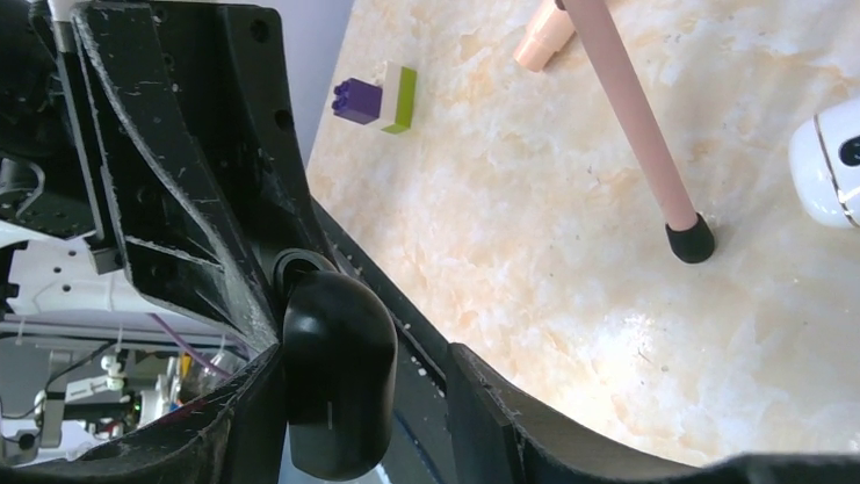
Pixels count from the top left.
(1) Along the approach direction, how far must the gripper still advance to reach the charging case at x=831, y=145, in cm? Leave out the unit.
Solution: 9.7
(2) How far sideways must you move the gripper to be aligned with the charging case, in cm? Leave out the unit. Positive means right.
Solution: 19.2
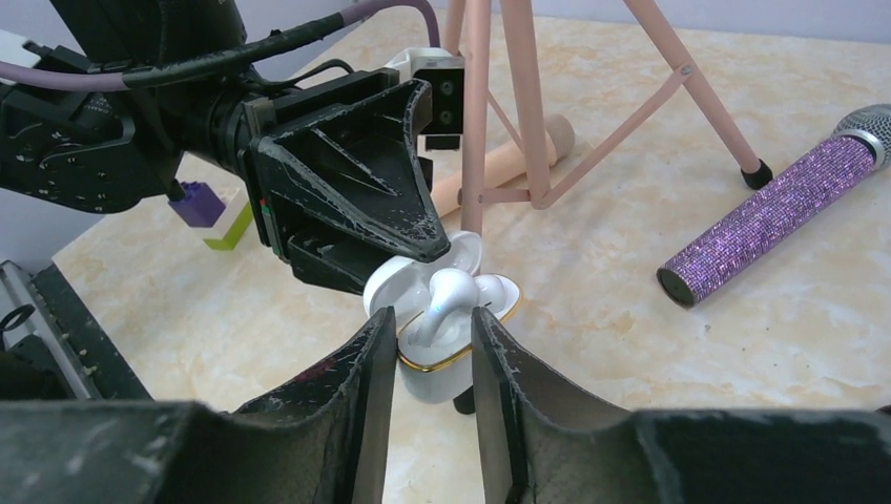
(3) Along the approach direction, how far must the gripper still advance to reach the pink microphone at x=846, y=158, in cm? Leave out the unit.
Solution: 19.4
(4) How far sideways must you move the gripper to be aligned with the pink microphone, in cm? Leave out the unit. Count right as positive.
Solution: 30.7
